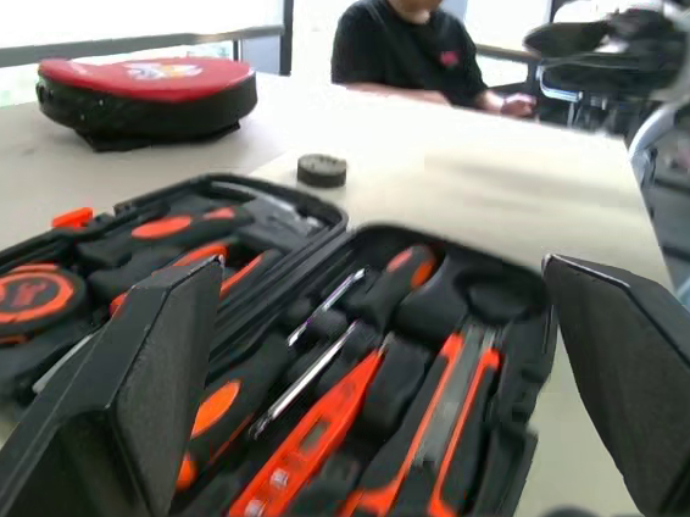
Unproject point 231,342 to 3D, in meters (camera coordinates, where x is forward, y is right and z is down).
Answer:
(0.225, -0.053, 0.039)

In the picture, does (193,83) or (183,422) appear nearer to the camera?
(183,422)

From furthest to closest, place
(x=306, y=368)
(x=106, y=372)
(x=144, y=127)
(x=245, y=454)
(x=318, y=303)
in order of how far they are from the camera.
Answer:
(x=144, y=127) > (x=318, y=303) > (x=306, y=368) > (x=245, y=454) > (x=106, y=372)

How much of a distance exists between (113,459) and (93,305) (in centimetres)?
20.7

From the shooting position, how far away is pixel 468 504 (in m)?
0.178

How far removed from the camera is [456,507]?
17.6 centimetres

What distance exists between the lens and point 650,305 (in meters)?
0.072

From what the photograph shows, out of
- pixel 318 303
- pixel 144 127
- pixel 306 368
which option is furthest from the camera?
pixel 144 127

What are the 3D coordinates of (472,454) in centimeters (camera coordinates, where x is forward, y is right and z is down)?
(19.6, 5.2, 8.0)

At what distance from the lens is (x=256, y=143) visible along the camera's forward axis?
56.2cm

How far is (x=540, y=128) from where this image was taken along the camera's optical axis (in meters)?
0.753

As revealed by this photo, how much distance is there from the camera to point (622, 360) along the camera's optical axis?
0.250 feet

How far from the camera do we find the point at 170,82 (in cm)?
50.3

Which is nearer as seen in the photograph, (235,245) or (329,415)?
(329,415)

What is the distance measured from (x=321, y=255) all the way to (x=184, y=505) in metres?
0.160

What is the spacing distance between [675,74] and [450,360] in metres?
0.262

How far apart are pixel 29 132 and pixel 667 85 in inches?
23.66

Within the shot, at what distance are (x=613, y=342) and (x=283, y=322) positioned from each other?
0.186 m

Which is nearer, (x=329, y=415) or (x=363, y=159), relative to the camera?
(x=329, y=415)

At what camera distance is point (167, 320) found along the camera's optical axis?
0.074m

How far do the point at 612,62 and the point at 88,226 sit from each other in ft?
1.200

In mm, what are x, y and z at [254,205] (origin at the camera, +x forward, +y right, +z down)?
(353, -67, -39)

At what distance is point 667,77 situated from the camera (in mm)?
324
